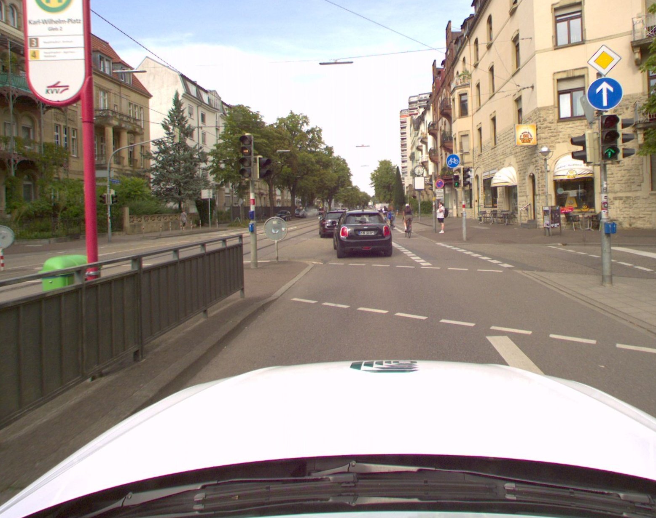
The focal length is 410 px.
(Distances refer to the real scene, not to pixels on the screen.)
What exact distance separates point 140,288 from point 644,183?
19.6 m

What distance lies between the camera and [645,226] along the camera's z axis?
52.7 feet

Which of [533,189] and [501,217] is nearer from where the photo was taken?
[533,189]

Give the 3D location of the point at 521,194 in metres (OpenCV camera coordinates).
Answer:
(10.72, -3.45, 21.19)

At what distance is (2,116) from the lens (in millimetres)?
28214

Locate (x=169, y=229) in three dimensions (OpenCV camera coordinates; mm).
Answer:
(-13245, -2671, 36895)

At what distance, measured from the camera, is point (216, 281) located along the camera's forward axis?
19.3ft

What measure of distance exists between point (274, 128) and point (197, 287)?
50089 millimetres

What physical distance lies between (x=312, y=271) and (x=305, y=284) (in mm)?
1657

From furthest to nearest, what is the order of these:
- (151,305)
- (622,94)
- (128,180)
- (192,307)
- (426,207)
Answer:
1. (426,207)
2. (128,180)
3. (622,94)
4. (192,307)
5. (151,305)

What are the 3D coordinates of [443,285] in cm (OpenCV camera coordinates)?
(223, 49, 770)

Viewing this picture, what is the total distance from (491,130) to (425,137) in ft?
112

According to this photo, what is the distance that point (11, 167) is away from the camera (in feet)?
95.4

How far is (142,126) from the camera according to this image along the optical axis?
142ft

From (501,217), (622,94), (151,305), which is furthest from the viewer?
(501,217)

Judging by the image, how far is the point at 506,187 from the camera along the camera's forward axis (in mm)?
23991

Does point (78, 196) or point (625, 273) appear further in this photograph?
point (78, 196)

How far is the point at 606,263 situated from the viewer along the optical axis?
9085 millimetres

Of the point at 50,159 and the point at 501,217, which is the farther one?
the point at 50,159

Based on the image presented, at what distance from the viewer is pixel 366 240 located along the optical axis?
38.6 feet

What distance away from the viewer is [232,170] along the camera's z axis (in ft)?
143

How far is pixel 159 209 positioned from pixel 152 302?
33.8 meters

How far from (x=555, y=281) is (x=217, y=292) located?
6160 millimetres
